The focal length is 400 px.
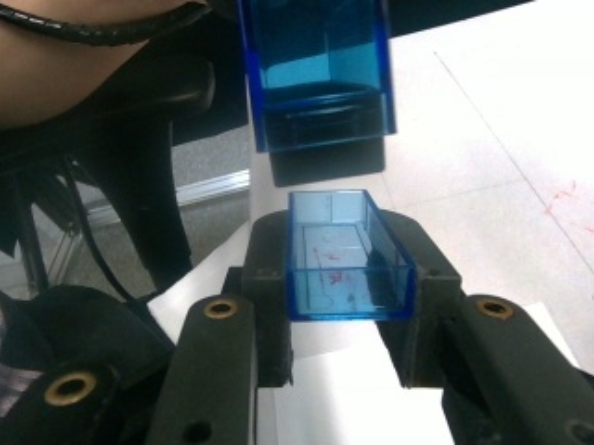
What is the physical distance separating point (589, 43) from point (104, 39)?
399 mm

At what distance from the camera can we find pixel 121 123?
1.104 ft

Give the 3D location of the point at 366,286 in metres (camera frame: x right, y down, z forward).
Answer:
(0.013, 0.012, 0.077)

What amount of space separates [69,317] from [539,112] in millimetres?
406

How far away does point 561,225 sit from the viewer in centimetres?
24.6

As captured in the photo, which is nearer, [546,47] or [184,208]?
[546,47]

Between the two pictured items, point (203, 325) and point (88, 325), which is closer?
point (203, 325)

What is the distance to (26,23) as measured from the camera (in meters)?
0.246

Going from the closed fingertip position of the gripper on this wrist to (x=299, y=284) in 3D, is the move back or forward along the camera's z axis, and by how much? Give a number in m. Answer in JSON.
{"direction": "back", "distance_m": 0.034}

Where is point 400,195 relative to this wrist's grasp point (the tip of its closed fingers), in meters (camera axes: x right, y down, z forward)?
(0.066, -0.026, 0.181)

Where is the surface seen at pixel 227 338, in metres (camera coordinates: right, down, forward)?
(-0.011, 0.018, 0.063)

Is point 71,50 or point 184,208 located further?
point 184,208

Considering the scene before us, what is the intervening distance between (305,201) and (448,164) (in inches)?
8.08

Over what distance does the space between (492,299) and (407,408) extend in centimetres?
14.8

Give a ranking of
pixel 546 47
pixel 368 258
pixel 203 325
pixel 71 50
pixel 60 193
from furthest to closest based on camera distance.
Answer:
pixel 60 193 > pixel 546 47 > pixel 71 50 > pixel 368 258 > pixel 203 325

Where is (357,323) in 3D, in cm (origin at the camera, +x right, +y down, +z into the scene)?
(3.5, 5.9, 23.5)

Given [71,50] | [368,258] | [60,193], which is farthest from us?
[60,193]

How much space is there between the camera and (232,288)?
8.3 cm

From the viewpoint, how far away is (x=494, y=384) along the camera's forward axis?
0.056 meters

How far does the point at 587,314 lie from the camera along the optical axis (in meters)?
0.208

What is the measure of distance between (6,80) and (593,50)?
0.475 meters

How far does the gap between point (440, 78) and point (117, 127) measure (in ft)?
0.963

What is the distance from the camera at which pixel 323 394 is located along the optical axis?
0.213m

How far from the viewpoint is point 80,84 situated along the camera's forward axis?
0.312 m

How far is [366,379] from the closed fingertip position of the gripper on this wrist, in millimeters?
130

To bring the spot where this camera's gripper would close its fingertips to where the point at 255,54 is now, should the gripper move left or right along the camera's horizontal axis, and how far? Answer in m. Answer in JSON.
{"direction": "left", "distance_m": 0.018}

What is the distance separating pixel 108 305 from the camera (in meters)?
0.325
